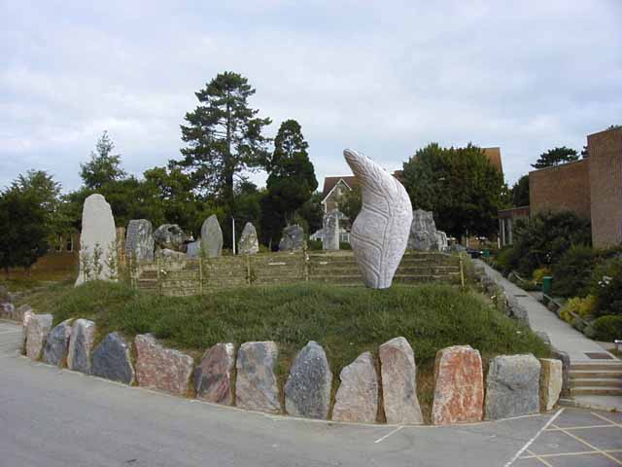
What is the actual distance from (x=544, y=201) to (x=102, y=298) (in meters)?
23.5

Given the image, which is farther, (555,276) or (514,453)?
(555,276)

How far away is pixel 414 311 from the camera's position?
8.02m

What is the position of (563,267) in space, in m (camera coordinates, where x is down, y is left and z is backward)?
(1.09, -8.18, -18.27)

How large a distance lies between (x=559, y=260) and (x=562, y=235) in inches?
106

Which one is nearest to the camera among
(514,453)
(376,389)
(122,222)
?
(514,453)

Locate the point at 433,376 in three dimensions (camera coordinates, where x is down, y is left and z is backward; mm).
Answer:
(1746, -1507, -6902)

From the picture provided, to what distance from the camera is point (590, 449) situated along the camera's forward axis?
5.82 meters

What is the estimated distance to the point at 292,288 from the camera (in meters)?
9.59

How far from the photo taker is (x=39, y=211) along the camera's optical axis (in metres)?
25.6

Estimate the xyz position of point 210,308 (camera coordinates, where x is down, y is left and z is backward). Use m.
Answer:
(1.22, 1.62, -9.09)

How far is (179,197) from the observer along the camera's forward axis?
37.7m

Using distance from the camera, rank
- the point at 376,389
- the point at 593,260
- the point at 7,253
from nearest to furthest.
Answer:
1. the point at 376,389
2. the point at 593,260
3. the point at 7,253

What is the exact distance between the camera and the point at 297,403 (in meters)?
7.01

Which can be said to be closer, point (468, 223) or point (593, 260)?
point (593, 260)

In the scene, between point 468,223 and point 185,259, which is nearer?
point 185,259

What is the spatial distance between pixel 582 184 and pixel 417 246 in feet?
27.5

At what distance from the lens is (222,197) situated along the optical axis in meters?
42.5

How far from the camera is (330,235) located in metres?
31.4

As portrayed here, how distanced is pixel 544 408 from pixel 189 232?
33809 mm

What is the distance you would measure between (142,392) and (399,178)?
1568 inches

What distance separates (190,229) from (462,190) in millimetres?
20545

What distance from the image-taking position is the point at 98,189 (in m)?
36.5
